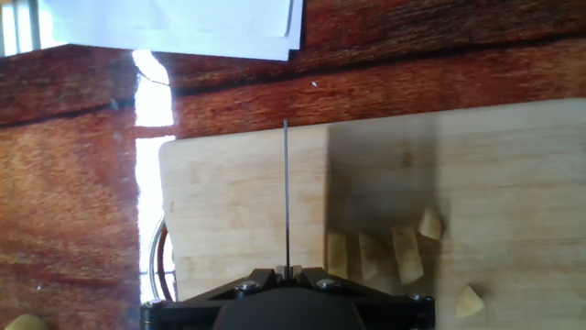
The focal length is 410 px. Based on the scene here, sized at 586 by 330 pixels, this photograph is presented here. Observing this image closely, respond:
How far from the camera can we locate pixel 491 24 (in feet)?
1.01

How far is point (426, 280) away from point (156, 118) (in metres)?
0.26

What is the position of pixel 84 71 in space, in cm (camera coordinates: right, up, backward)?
(-19.2, 8.1, -37.8)

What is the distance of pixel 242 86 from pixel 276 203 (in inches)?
4.06

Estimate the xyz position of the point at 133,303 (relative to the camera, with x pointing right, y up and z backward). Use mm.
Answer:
(-150, -132, -384)

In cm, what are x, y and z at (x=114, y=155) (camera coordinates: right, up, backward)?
(-16.5, 0.5, -37.8)

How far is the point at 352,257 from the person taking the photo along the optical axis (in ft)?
1.05

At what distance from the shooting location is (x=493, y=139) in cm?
29.7

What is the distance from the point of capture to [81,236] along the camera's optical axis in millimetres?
391

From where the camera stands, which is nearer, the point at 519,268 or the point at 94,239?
the point at 519,268

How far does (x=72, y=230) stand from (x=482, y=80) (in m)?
0.38

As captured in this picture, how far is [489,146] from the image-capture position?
0.978 ft

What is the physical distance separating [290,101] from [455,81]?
0.422ft

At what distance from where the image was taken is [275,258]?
0.34 metres

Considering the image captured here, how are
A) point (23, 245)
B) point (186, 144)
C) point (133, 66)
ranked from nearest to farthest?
point (186, 144)
point (133, 66)
point (23, 245)

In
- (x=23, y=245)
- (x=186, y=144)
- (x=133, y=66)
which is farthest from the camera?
(x=23, y=245)

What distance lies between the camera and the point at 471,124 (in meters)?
0.30

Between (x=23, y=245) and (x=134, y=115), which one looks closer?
(x=134, y=115)

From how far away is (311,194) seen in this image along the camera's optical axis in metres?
0.33

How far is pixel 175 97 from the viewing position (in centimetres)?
36.2

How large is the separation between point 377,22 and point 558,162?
165mm

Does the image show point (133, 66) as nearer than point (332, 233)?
No

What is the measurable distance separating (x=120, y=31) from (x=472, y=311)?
0.37 metres
